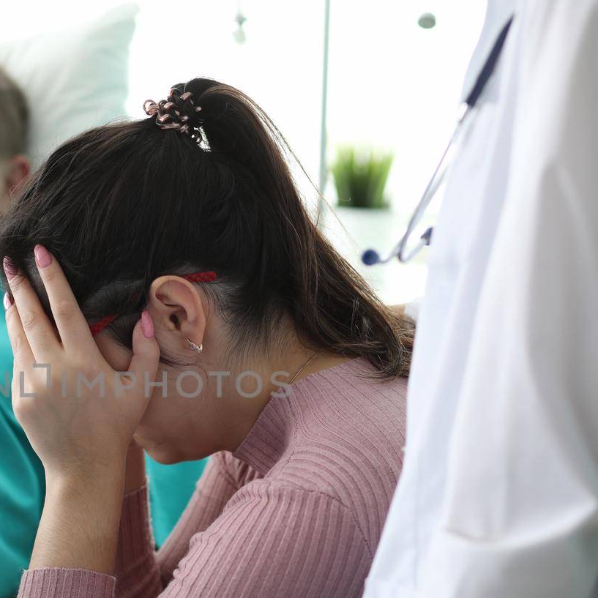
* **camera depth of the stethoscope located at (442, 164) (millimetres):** 1153
